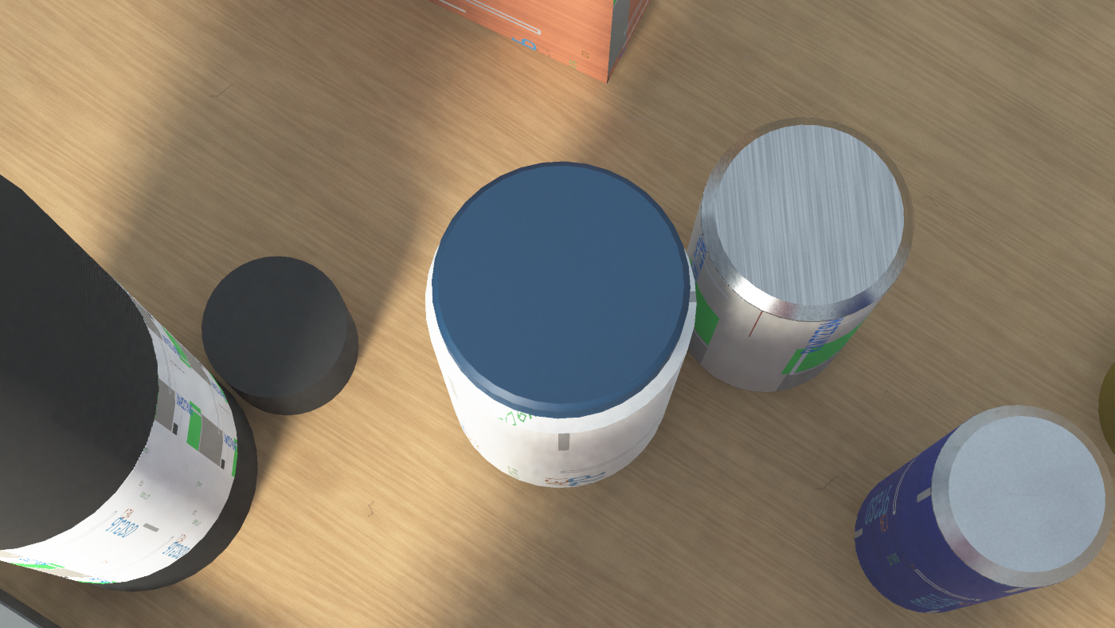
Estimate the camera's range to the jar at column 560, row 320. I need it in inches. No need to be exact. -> 18 in.
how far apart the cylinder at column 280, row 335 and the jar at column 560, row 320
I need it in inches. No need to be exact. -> 6 in.
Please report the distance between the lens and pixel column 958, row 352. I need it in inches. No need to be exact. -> 24 in.
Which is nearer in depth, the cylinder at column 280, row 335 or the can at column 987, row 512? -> The can.
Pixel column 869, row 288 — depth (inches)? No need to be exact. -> 19 in.
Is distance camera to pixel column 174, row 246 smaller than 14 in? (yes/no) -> No.
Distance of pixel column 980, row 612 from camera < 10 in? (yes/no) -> No.
